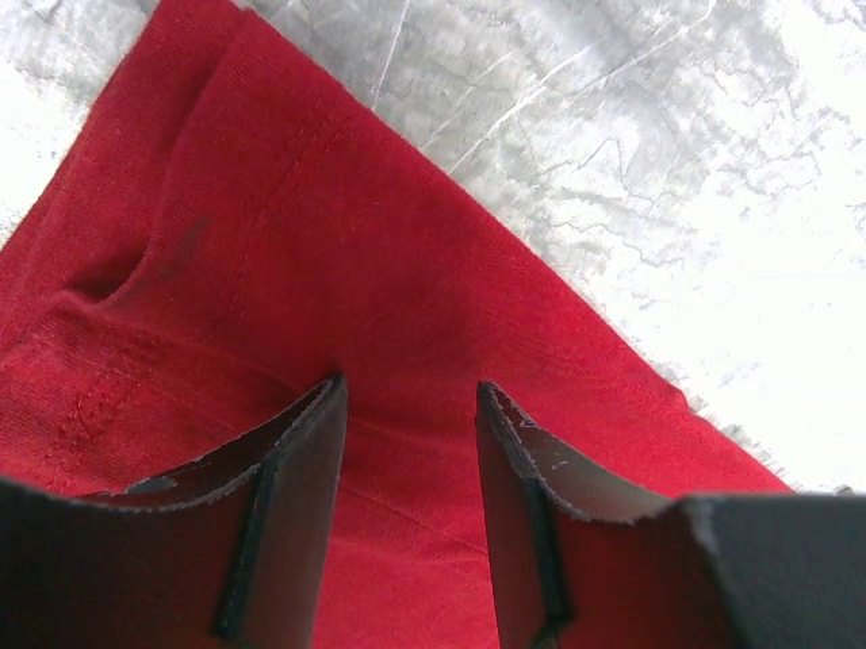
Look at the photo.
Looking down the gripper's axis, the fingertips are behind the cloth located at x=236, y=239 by 14 millimetres.
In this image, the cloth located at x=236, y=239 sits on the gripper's left.
